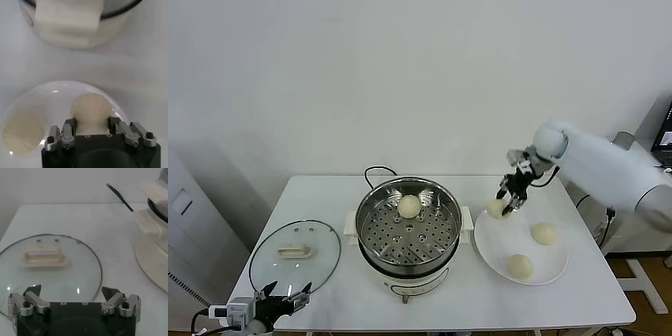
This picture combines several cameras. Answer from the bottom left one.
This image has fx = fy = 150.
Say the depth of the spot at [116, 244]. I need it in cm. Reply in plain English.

The spot at [116, 244] is at a depth of 45.8 cm.

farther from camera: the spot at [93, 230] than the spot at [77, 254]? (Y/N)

Y

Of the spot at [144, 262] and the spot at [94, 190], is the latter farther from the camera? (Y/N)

Y

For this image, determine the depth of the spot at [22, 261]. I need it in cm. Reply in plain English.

The spot at [22, 261] has a depth from the camera of 33.1 cm.

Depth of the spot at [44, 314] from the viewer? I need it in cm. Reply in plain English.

The picture puts the spot at [44, 314] at a depth of 14.0 cm.

